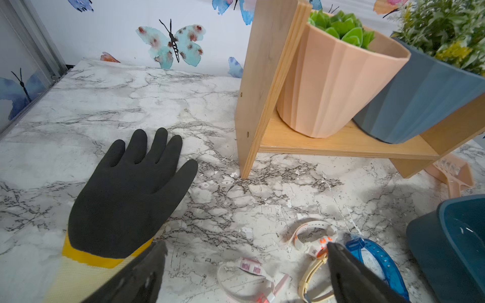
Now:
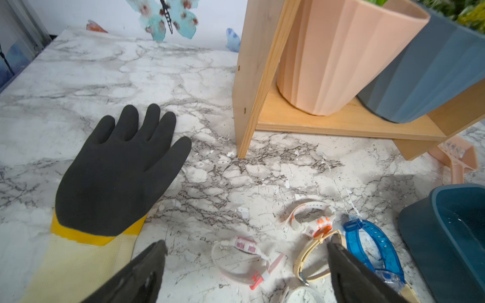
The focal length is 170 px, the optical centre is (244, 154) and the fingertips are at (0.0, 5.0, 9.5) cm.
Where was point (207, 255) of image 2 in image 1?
[212, 277]
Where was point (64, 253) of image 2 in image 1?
[74, 276]
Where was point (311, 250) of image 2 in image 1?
[314, 270]
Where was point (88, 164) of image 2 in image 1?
[100, 186]
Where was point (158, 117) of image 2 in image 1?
[165, 140]
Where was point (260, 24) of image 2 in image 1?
[261, 62]
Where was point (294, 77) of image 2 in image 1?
[293, 105]
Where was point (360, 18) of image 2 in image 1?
[349, 59]
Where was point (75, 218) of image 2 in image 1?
[86, 241]
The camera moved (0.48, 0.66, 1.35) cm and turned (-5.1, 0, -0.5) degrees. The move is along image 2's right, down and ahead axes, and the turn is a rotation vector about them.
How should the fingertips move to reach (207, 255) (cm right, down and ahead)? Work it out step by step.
Match in image 1: (212, 277)
Lens distortion: small
Corrected for the turn = (212, 277) rotated by (5.1, 0, 0.5) degrees = (213, 255)
Shift in x = 213 - 207 = 6 px, too small to triangulate
Depth ≈ 19.8 cm
Right of the camera ≈ -4.4 cm
Down from the camera ≈ 11.1 cm
From the fingertips = (right, down, depth) - fingertips = (-4.4, 11.1, 19.8) - (0.0, 5.0, 9.5) = (-4.4, 6.1, 10.3) cm
Would the fingertips close on that exact spot? no
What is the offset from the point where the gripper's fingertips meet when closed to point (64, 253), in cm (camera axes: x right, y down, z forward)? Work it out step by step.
Match in image 1: (74, 276)
Lens distortion: small
Corrected for the turn = (74, 276) rotated by (5.1, 0, 0.5) degrees = (83, 253)
Shift in x = 83 - 64 = 19 px
Pixels from centre = 83 - 244 = -161 px
Depth = (focal length · move right - pixels from centre · move ahead) / shift = (170 · 0.48 - (-161) · 1.35) / 19 = (81.6 - (-217.35)) / 19 = 298.95 / 19 = 15.7 cm
Right of the camera ≈ -16.7 cm
Down from the camera ≈ 8.6 cm
From the fingertips = (right, down, depth) - fingertips = (-16.7, 8.6, 15.7) - (0.0, 5.0, 9.5) = (-16.7, 3.6, 6.2) cm
Would the fingertips close on that exact spot? no
